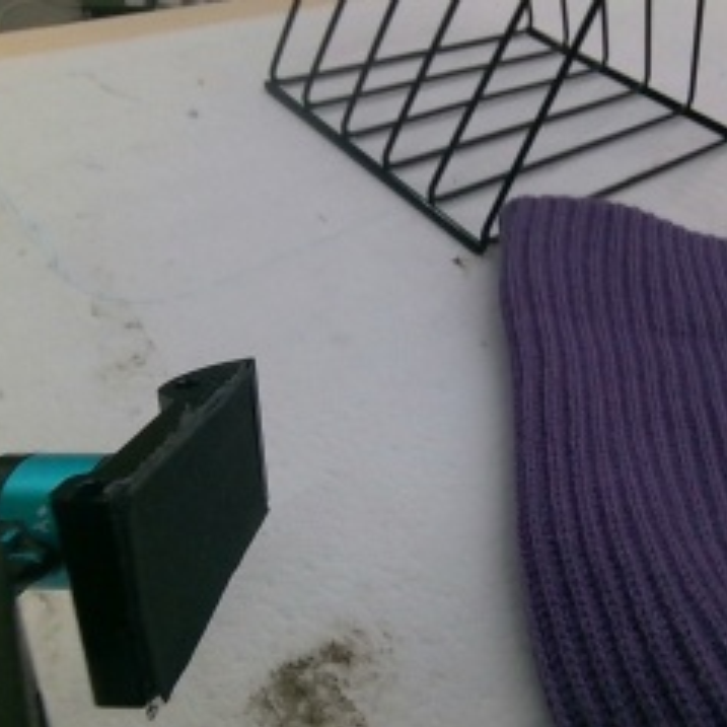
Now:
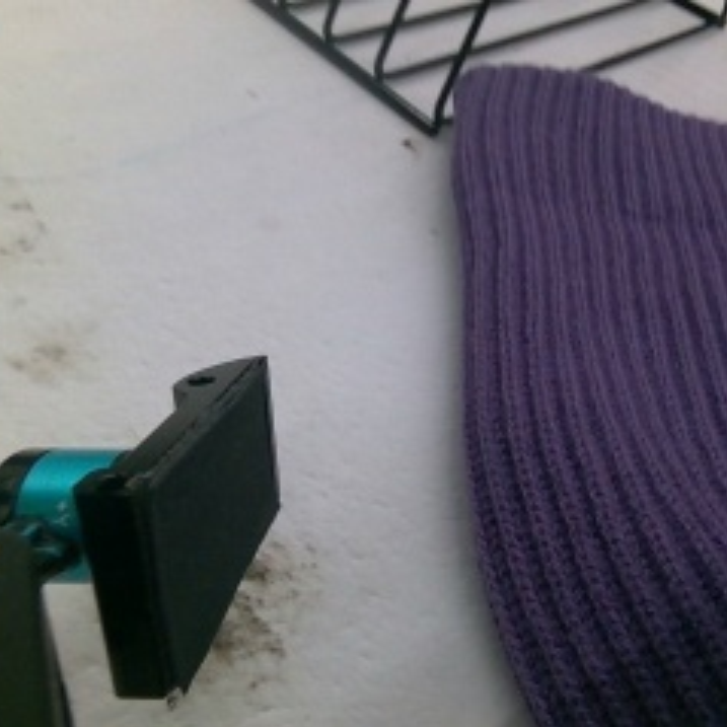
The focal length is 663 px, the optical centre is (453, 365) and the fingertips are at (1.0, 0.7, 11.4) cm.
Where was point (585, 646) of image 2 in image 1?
out of view
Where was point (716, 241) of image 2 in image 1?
out of view
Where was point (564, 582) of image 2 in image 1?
[609, 670]
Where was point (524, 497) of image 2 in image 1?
[573, 593]
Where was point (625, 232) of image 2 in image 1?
[653, 348]
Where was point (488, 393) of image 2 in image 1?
[538, 499]
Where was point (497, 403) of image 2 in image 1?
[546, 508]
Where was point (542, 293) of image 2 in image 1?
[583, 408]
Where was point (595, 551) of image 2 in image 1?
[635, 643]
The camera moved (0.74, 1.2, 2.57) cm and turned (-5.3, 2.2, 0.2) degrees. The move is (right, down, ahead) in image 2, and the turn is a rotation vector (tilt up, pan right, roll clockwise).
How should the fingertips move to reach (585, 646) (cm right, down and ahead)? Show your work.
Same point in image 1: out of view, so can't triangulate
Estimated depth: about 10.2 cm
Right of the camera = (x - centre x) * depth / focal length = (585 - 453) * 10.2 / 663 = 2.0 cm
Down from the camera = (y - centre y) * depth / focal length = (646 - 365) * 10.2 / 663 = 4.3 cm
Offset = (right, down, depth) - fingertips = (2.0, 4.3, 10.2) - (1.0, 0.7, 11.4) = (1.0, 3.6, -1.2) cm
If I closed now, would that point be between the fingertips? no
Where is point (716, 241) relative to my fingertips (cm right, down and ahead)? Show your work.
Same point in image 1: out of view, so can't triangulate
Estimated depth: about 18.8 cm
Right of the camera = (x - centre x) * depth / focal length = (716 - 453) * 18.8 / 663 = 7.5 cm
Down from the camera = (y - centre y) * depth / focal length = (241 - 365) * 18.8 / 663 = -3.5 cm
Offset = (right, down, depth) - fingertips = (7.5, -3.5, 18.8) - (1.0, 0.7, 11.4) = (6.5, -4.2, 7.4) cm
If I closed now, would that point be between the fingertips? no
